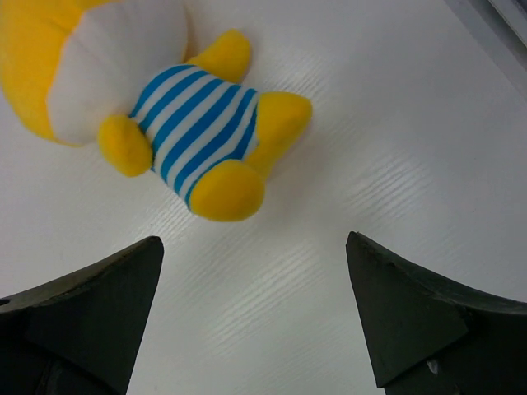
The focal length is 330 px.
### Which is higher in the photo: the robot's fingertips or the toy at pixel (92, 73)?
the toy at pixel (92, 73)

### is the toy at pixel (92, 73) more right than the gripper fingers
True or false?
false

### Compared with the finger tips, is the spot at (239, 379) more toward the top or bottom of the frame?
bottom

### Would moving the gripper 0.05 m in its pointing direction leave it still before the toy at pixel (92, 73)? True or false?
true

